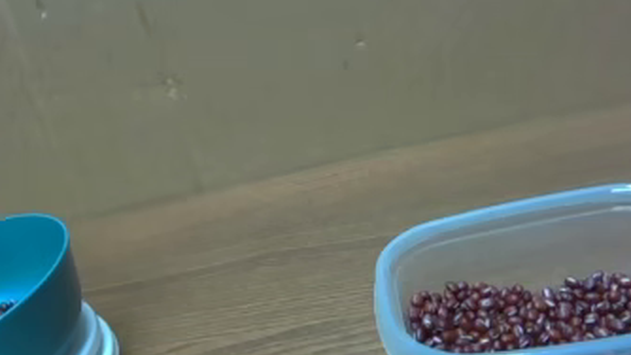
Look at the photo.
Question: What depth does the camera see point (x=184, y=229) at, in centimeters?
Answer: 58.4 cm.

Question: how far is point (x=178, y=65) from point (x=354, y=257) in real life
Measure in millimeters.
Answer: ~271 mm

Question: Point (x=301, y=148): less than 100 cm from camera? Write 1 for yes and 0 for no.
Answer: 1

